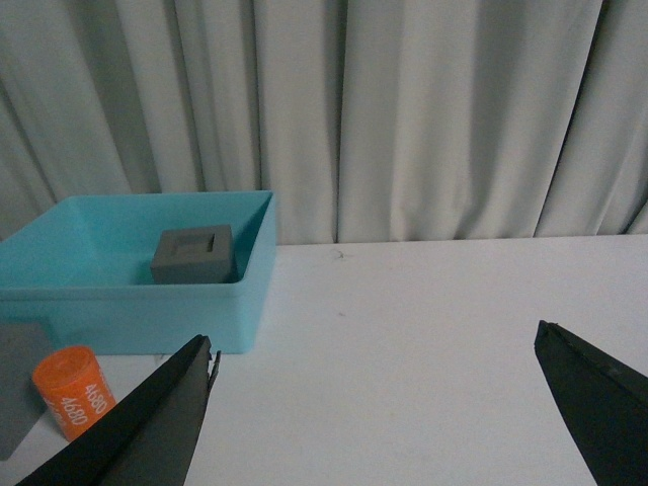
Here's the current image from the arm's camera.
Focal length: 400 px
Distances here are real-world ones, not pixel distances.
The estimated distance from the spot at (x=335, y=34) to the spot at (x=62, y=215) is 46.0 centimeters.
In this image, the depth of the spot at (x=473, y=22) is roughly 49.9 centimeters.
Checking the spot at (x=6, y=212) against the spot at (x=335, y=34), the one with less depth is the spot at (x=335, y=34).
